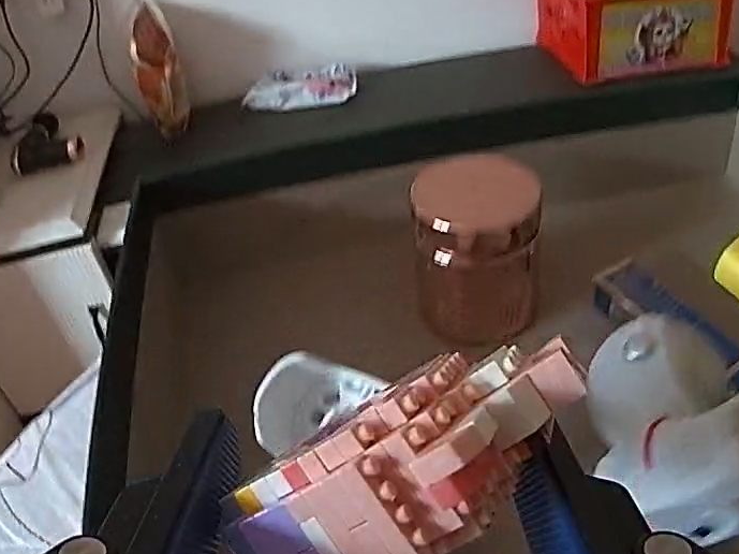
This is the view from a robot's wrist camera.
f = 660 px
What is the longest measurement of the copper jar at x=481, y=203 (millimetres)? 67
